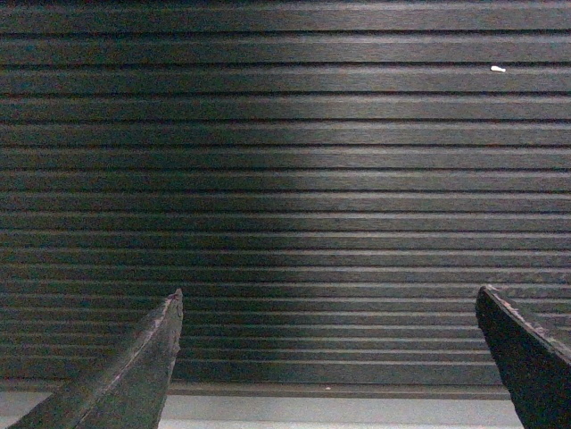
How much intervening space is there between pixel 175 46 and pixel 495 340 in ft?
0.971

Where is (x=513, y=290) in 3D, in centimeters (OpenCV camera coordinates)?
(24.1, 7.5, 39.4)

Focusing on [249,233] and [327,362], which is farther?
[327,362]

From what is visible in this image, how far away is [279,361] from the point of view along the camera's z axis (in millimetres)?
460

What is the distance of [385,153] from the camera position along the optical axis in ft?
1.066

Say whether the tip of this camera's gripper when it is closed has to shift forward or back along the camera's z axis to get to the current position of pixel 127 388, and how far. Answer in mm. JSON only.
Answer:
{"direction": "back", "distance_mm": 30}

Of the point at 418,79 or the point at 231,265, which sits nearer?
the point at 418,79

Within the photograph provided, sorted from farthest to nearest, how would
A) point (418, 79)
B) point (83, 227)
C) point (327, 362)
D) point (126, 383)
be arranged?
point (327, 362) → point (83, 227) → point (418, 79) → point (126, 383)

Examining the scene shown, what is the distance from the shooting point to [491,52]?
0.285 metres

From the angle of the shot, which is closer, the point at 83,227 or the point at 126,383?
the point at 126,383

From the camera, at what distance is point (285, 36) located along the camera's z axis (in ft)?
0.916

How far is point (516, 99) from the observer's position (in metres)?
0.302

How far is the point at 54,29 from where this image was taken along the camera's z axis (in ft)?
0.925

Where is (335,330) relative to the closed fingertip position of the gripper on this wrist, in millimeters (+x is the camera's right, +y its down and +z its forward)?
(42, 107, 332)

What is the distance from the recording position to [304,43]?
0.281 metres

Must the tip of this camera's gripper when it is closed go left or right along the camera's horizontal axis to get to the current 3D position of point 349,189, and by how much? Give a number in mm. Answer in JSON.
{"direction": "right", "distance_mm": 44}

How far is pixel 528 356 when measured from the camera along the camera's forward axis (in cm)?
7.7

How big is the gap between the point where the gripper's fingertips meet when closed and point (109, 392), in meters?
0.056

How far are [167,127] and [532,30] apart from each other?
305mm

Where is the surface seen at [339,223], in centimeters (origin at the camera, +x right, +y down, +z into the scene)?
(4.6, 0.1, 36.3)

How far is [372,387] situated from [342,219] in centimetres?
24.3

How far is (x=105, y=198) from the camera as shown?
353 millimetres

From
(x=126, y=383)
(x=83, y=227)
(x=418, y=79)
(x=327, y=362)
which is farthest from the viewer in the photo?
(x=327, y=362)

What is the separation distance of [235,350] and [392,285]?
21.1cm

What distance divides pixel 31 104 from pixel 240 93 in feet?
0.598

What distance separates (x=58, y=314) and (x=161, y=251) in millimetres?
167

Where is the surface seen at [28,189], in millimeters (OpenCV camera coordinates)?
(-260, -32, 350)
